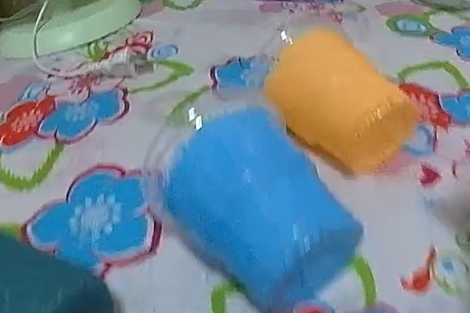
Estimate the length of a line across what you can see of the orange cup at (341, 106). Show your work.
Physical size ~ 8.9 cm
Opposite edges: (282, 49), (393, 156)
Size in the image = sqrt((393 - 282)**2 + (156 - 49)**2) = 154 px
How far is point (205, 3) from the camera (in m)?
0.511
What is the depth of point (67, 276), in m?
0.167
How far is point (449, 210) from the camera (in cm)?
26.6
